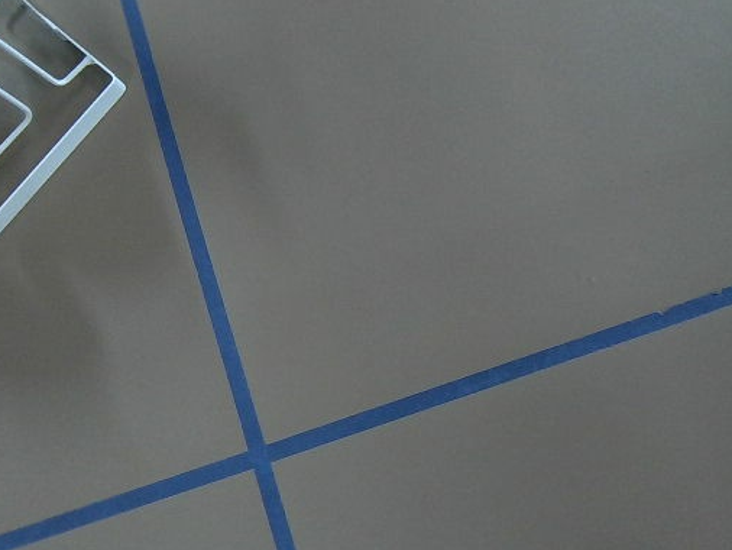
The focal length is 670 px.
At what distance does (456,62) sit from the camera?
39.9cm

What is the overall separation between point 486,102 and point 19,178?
0.930 feet

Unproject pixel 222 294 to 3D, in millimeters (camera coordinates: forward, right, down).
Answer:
(391, -83, 11)

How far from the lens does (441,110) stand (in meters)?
0.40

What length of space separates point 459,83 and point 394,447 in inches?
8.40

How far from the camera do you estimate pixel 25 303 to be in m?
0.41

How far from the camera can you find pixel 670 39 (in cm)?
38.5

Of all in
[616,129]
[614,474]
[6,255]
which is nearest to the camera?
[614,474]

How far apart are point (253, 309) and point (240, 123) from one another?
0.370ft

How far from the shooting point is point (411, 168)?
391mm

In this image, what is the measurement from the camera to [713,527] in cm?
33.6

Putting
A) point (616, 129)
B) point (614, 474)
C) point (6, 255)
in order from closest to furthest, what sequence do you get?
point (614, 474), point (616, 129), point (6, 255)

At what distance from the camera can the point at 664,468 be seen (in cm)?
34.4

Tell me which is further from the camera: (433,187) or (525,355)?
(433,187)

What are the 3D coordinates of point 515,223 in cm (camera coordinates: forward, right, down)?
(37.7, 8.5, -2.9)

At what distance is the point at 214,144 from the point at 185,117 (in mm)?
25

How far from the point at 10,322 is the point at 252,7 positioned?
0.24m

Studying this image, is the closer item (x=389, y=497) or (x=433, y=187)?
(x=389, y=497)

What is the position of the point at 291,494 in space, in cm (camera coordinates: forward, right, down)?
(36.7, -4.0, 11.9)

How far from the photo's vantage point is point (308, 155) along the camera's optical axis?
1.313 ft

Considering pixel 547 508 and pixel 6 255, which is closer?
pixel 547 508

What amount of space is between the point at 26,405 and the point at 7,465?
0.112 feet

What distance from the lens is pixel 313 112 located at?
405 millimetres
